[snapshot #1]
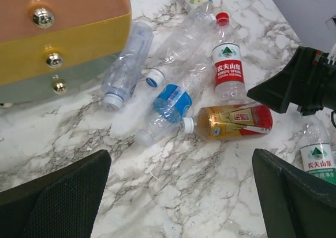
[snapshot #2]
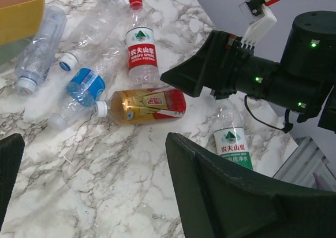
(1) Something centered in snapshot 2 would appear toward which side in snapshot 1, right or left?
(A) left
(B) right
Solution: (B)
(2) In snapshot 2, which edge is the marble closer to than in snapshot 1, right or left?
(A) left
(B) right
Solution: (A)
